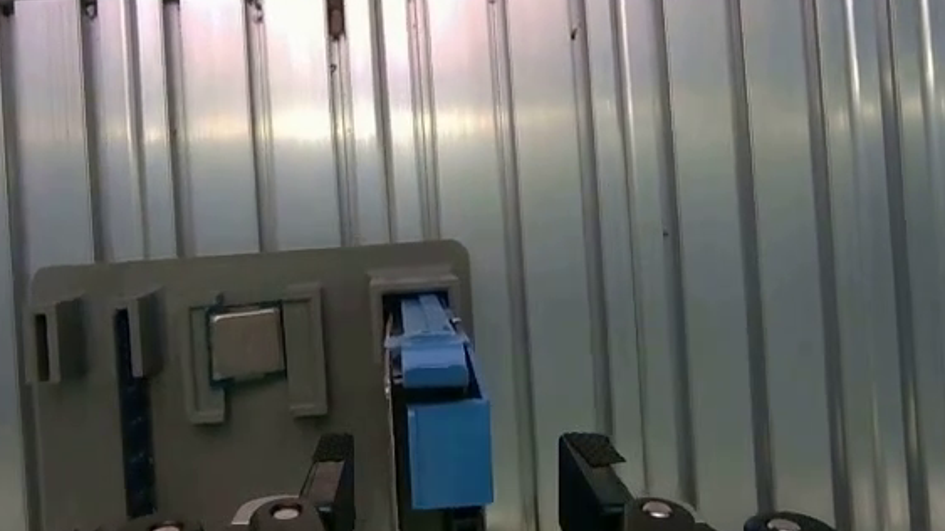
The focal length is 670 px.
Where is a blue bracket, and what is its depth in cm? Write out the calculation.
Position in the image: (449, 415)
Edge pixels: (406, 407), (486, 395)
Size in the image = √((486 − 406)² + (407 − 395)²) = 81 px
Real size ≈ 2.1 cm
Depth = focal length × real size ÷ size in the image = 670 × 2.1 ÷ 81 = 17.4 cm
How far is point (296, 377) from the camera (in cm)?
30.9
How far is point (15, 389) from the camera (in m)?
0.32
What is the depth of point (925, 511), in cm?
33.6
